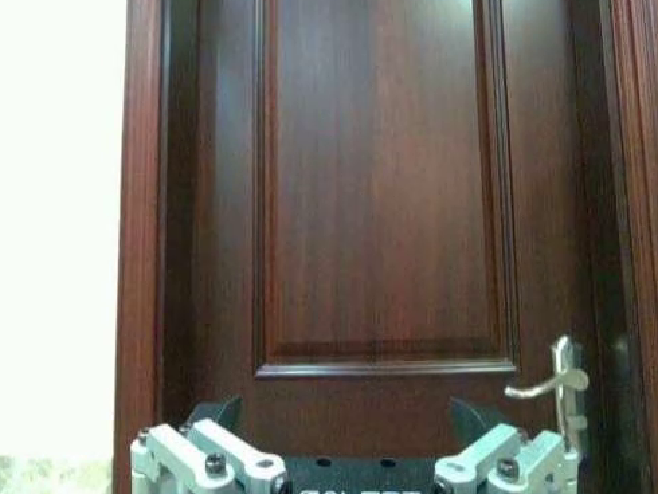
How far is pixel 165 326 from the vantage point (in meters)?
0.722

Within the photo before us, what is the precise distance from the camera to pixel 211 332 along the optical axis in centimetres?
79.7

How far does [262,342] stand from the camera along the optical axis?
0.781 meters

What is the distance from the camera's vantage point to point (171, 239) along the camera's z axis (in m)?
0.751

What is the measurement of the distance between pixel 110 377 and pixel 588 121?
0.863 metres

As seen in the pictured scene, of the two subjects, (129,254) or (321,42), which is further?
(321,42)

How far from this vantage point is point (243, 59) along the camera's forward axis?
0.851 m

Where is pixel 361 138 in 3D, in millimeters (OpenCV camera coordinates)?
(58, -145, 793)

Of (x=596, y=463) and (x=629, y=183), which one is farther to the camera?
(x=596, y=463)

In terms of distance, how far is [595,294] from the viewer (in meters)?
0.685

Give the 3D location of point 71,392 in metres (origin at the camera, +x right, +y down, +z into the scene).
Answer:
(-0.463, 0.197, 0.770)

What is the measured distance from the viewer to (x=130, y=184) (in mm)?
734

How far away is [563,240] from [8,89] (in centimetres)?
105.8

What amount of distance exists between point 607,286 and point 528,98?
0.860ft

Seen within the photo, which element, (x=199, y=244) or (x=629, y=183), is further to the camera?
(x=199, y=244)

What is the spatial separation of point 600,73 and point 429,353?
0.415 meters

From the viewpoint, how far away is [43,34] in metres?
0.867
